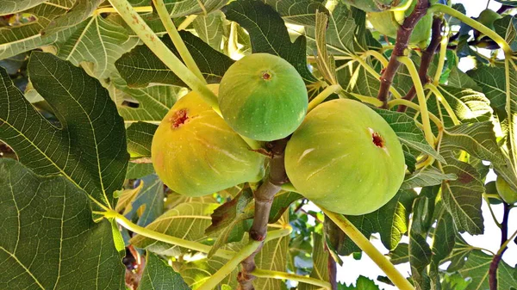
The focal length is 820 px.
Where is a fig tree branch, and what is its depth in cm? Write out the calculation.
Position in the image: (426, 59)
Endpoints: (404, 111), (441, 19)
Span in pixels = sqrt((441 - 404)^2 + (111 - 19)^2) = 99 px
Physical span ≈ 6.0 cm
Distance = focal length * physical span / span in pixels = 820 * 6.0 / 99 = 49.7 cm
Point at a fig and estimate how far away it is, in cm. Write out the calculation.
Position in the image: (345, 158)
Endpoints: (297, 129), (397, 189)
Span in pixels = sqrt((397 - 297)^2 + (189 - 129)^2) = 117 px
Physical span ≈ 4.8 cm
Distance = focal length * physical span / span in pixels = 820 * 4.8 / 117 = 33.6 cm
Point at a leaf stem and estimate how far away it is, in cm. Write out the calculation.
Position in the image: (164, 236)
Endpoints: (103, 213), (231, 256)
Span in pixels = sqrt((231 - 103)^2 + (256 - 213)^2) = 135 px
Physical span ≈ 6.7 cm
Distance = focal length * physical span / span in pixels = 820 * 6.7 / 135 = 40.7 cm
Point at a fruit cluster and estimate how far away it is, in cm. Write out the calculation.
Position in the image: (274, 112)
Endpoints: (162, 122), (403, 158)
Span in pixels = sqrt((403 - 162)^2 + (158 - 122)^2) = 244 px
Physical span ≈ 10.0 cm
Distance = focal length * physical span / span in pixels = 820 * 10.0 / 244 = 33.6 cm
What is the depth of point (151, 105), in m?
0.49
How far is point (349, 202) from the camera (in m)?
0.34
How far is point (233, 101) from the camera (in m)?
0.32
